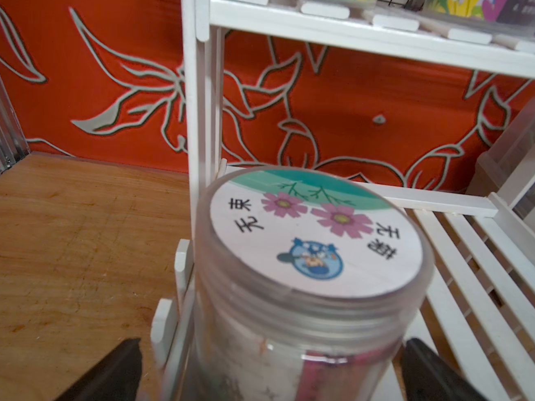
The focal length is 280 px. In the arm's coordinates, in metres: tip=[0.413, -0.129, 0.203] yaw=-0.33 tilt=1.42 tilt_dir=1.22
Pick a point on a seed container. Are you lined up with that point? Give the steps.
Seed container: at (313, 234)
Spot straight below the gripper: (268, 350)
Error right in the image ≈ 0.011 m
Error up in the image ≈ 0.023 m
Image right, in the arm's axes = (cos(yaw), sin(yaw)) = (cos(-0.33), sin(-0.33)) = (0.946, -0.324)
Image up, in the arm's axes = (-sin(yaw), cos(yaw)) = (0.324, 0.946)
Move = error right × image right + error up × image up = 0.011 × (0.946, -0.324) + 0.023 × (0.324, 0.946) = (0.018, 0.018) m
New position = tip + move = (0.413, -0.129) + (0.018, 0.018) = (0.431, -0.111) m
Length of the move = √(0.018² + 0.018²) = 0.025 m
Lined up (within 0.02 m)? 0.025 ≥ 0.02, so no
